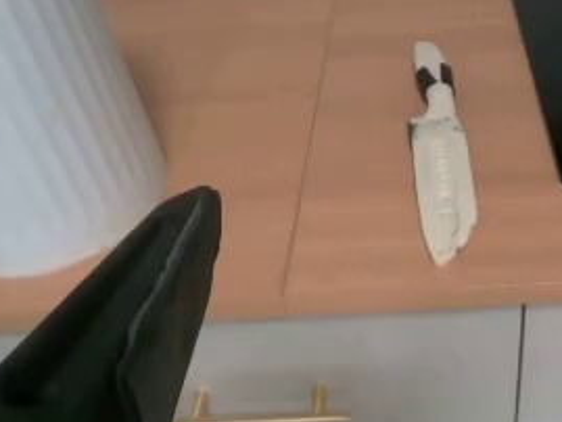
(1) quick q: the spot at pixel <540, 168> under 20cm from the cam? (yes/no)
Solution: No
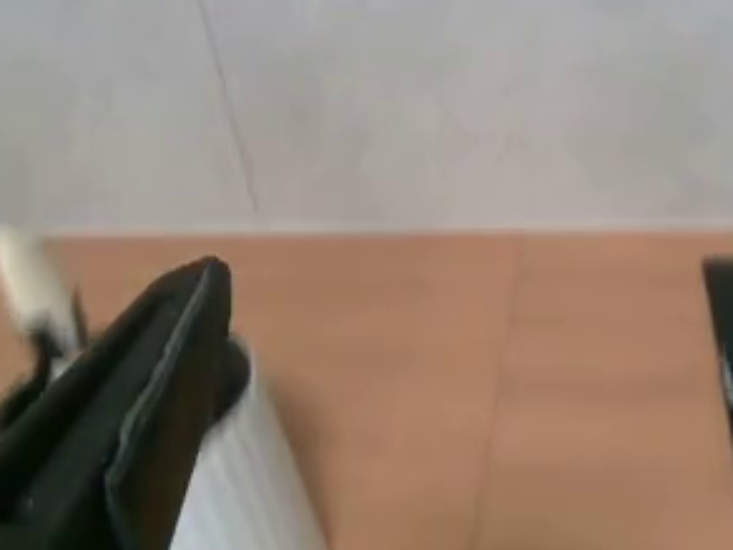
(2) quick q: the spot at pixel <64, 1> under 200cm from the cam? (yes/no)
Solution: Yes
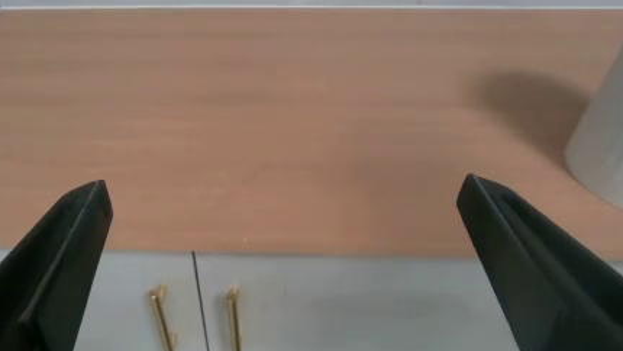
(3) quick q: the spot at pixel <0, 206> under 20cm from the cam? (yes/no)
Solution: No
